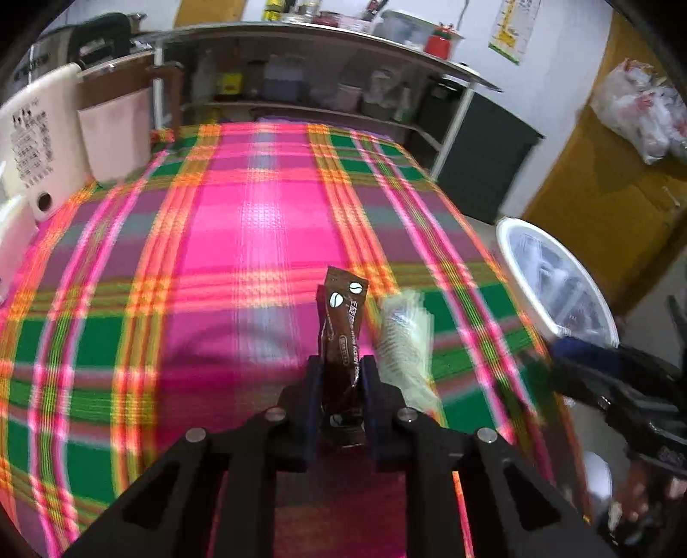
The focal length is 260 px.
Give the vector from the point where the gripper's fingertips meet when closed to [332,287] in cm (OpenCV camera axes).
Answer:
(-0.3, -3.9, 0.5)

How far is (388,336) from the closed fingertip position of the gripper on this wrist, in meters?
0.030

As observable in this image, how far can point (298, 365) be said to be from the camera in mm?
128

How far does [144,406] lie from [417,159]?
123.8 cm

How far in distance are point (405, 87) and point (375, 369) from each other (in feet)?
3.875

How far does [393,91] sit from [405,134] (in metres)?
0.245

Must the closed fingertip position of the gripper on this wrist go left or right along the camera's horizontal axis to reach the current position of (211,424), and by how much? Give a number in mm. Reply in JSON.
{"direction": "left", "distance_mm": 58}

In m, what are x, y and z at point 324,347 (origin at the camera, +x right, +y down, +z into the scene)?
(-0.007, 0.025, 0.123)

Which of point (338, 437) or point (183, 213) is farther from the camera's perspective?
point (183, 213)

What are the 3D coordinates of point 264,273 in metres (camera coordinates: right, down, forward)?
(-0.046, -0.013, 0.158)

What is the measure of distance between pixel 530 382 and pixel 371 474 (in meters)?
0.135

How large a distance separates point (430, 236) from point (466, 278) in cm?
5.1

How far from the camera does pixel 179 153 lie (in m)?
0.234

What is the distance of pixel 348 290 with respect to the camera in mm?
137

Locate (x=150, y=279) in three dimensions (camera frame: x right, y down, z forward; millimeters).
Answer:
(-118, -10, 135)

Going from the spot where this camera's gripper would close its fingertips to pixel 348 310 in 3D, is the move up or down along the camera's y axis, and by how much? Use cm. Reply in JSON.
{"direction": "up", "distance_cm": 2.7}

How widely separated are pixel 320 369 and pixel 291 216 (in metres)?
0.131

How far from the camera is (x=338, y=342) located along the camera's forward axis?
4.79 inches

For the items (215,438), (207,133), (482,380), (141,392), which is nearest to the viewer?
(215,438)

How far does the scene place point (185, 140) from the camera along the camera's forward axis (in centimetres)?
25.4

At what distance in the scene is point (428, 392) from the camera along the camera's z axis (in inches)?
5.15

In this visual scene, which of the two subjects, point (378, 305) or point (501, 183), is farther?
point (501, 183)

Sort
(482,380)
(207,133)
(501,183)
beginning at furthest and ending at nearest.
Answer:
(501,183)
(207,133)
(482,380)

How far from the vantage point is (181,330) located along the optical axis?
122 mm

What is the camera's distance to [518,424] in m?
0.128

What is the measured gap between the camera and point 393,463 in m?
0.064
